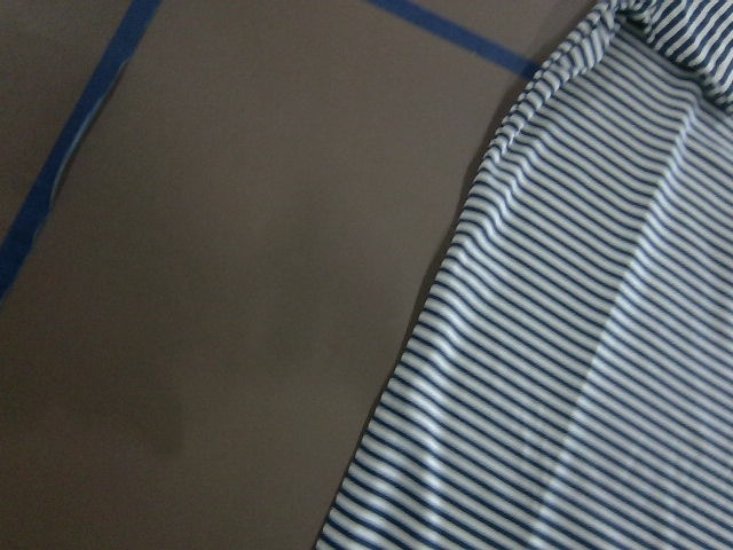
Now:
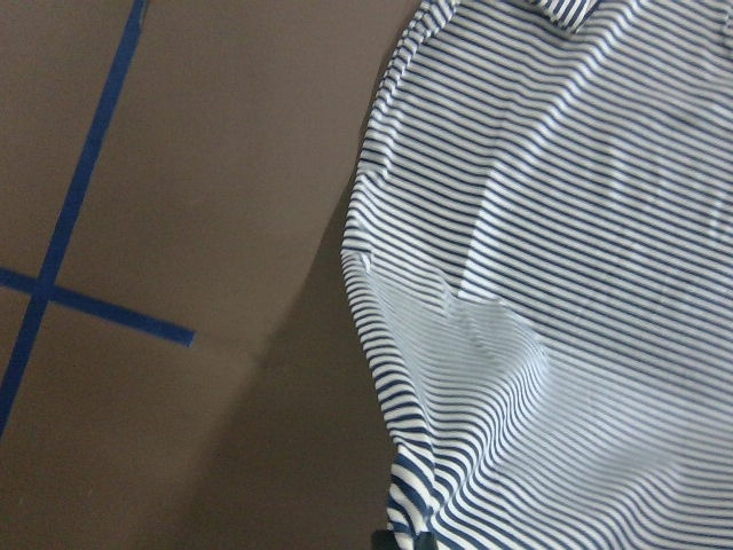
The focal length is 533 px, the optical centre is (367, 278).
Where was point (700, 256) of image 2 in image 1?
out of view
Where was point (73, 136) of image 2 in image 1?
out of view
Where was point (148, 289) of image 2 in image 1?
out of view
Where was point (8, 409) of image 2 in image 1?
out of view
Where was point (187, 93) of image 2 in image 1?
out of view
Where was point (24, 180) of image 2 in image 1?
out of view
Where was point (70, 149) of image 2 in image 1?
out of view
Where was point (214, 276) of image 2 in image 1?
out of view
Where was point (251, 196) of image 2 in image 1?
out of view
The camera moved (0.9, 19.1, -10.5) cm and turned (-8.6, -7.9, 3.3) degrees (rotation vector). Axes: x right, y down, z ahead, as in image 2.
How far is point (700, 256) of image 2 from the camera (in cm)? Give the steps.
Same point in image 1: out of view, so can't triangulate
Estimated depth ≈ 33.6 cm
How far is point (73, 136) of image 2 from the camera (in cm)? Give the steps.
Same point in image 1: out of view, so can't triangulate
Estimated depth ≈ 31.2 cm
